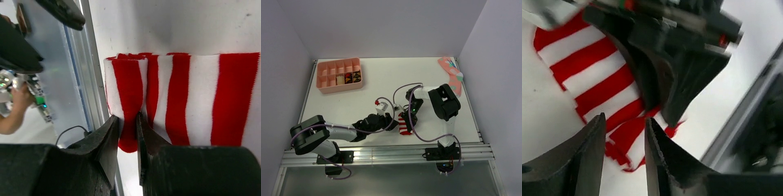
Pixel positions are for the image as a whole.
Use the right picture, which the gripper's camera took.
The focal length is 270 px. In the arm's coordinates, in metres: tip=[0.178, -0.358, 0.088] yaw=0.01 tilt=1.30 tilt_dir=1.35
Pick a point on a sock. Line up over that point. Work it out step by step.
Sock: at (593, 72)
Going straight down, the gripper lands at: (566, 138)
Offset right in the image ≈ 0.013 m
Offset up in the image ≈ 0.054 m
Image right, in the arm's axes = (cos(yaw), sin(yaw)) = (cos(0.01), sin(0.01)) = (1.000, 0.010)
Image up, in the arm's axes = (-sin(yaw), cos(yaw)) = (-0.010, 1.000)
Move = offset right * image right + offset up * image up = 0.013 * (1.000, 0.010) + 0.054 * (-0.010, 1.000) = (0.012, 0.054) m
Goal = tip + move = (0.178, -0.358) + (0.012, 0.054) = (0.190, -0.304) m
Distance to move = sqrt(0.012^2 + 0.054^2) = 0.055 m
Lined up before moving (within 0.02 m)? 0.055 >= 0.02, so no
